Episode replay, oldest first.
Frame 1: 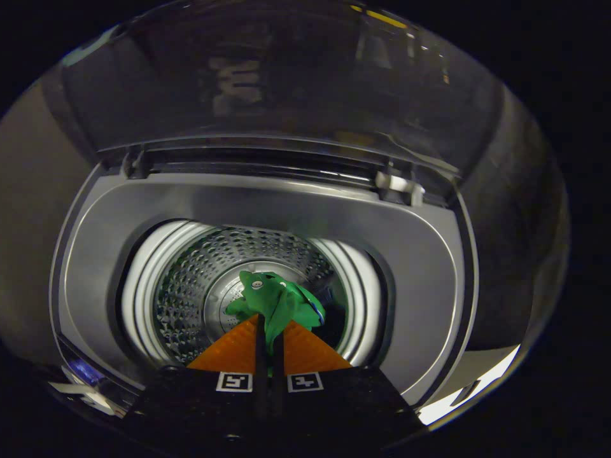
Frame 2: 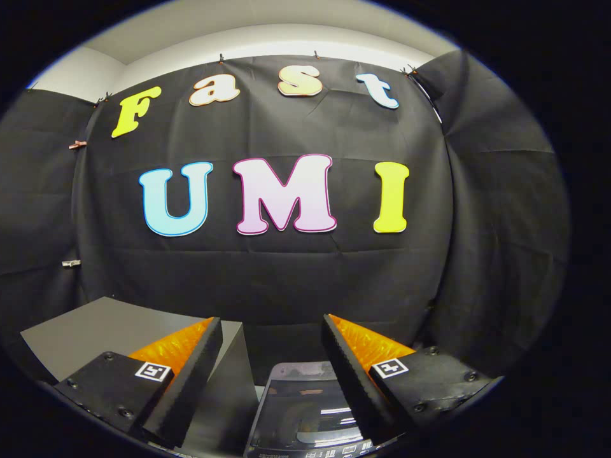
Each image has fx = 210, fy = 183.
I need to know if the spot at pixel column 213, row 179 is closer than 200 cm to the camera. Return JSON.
{"result": true}
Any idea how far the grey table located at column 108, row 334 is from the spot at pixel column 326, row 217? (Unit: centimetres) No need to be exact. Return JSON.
{"result_cm": 74}
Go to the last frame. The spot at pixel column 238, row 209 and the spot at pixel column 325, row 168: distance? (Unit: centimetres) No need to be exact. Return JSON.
{"result_cm": 36}
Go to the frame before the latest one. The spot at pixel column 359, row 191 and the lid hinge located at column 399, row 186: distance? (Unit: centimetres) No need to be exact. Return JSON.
{"result_cm": 3}
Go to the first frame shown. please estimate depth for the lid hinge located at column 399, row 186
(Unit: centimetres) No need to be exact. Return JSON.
{"result_cm": 15}
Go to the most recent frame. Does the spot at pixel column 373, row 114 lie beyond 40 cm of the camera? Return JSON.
{"result": true}
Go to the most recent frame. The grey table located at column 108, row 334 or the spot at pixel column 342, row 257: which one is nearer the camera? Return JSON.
{"result": "grey table located at column 108, row 334"}
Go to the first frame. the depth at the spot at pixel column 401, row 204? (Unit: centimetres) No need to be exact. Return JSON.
{"result_cm": 15}
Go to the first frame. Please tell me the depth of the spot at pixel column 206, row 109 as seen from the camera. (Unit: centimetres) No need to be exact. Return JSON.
{"result_cm": 11}
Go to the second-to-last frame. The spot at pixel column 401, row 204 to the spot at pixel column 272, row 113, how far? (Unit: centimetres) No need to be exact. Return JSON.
{"result_cm": 12}
